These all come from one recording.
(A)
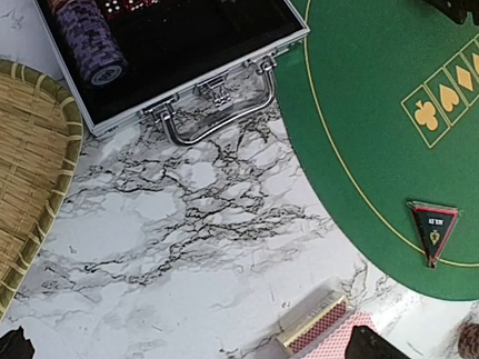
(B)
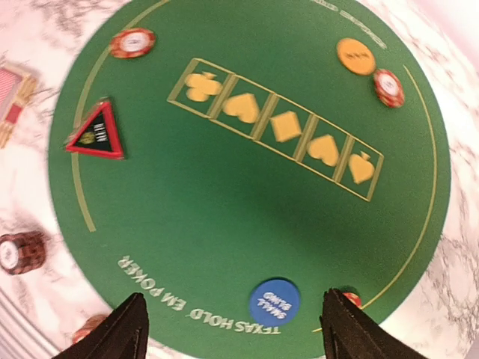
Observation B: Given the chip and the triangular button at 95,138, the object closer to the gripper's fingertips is the triangular button.
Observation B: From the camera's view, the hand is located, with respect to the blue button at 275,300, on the left.
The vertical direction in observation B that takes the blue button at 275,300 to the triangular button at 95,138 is up.
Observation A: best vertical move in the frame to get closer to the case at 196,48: up
